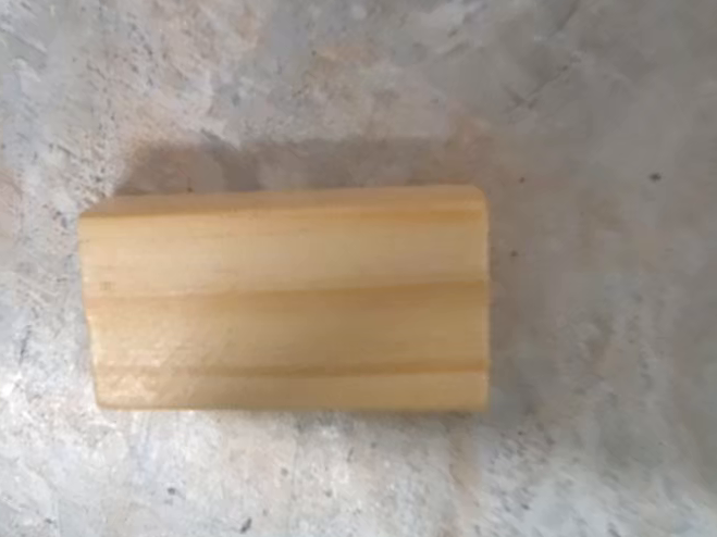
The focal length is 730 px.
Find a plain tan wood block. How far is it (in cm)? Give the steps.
Position in the image: (285, 298)
Edges: (84, 308), (491, 297)
Size in pixels = √((491 − 84)² + (308 − 297)²) = 407 px
Actual size ≈ 6.0 cm
Distance from the camera = focal length × actual size / size in pixels = 730 × 6.0 / 407 = 10.8 cm
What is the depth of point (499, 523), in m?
0.126
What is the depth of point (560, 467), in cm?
12.3
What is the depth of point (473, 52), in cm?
11.2
